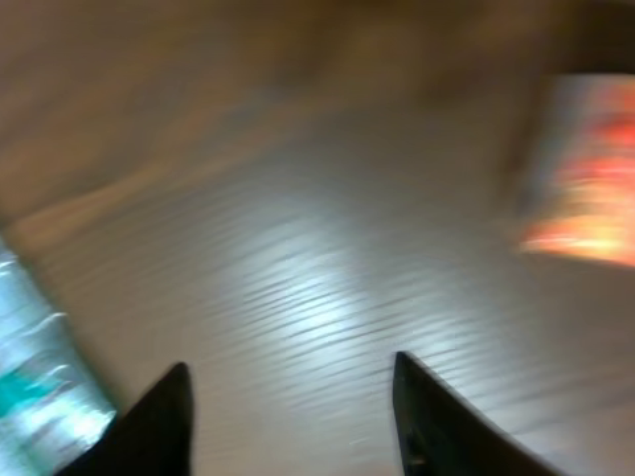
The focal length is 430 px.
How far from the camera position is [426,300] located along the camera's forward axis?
17.3cm

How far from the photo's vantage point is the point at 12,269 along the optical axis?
0.180 m

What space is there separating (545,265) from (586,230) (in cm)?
1.7

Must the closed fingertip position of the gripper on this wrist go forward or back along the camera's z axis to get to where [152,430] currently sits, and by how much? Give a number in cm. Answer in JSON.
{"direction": "back", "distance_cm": 2.8}

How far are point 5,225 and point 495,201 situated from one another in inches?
7.66

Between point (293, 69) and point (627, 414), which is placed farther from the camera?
point (627, 414)

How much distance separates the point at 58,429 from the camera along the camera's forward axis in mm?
202

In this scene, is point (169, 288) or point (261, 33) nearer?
point (261, 33)

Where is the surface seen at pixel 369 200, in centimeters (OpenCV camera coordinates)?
(1.8, -1.4, 15.6)

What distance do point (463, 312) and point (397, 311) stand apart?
0.083 feet

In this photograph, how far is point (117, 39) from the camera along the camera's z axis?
0.137 m

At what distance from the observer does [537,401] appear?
19.0 cm

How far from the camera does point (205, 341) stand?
190 mm

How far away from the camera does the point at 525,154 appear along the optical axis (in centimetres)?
14.6

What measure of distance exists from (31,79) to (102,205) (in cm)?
5.1

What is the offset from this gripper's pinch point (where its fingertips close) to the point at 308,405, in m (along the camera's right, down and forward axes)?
(0.004, 0.044, 0.107)

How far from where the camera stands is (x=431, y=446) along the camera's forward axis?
0.232ft

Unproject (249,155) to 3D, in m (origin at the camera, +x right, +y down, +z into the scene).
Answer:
(-0.024, -0.030, 0.152)

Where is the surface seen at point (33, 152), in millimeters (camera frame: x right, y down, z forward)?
(-110, -33, 156)

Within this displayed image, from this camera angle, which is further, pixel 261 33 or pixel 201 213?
pixel 201 213

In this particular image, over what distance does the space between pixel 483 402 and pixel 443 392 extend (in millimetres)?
134

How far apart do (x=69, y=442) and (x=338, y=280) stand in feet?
0.533

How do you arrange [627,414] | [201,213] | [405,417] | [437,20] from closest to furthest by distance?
[405,417] → [437,20] → [201,213] → [627,414]

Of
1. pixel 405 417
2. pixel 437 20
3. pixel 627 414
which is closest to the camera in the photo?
pixel 405 417

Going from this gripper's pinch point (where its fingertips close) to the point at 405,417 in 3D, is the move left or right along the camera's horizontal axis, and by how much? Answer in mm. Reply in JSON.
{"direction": "right", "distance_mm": 25}

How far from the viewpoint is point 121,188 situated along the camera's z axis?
0.526 feet

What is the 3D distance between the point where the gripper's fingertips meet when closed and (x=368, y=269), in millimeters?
82
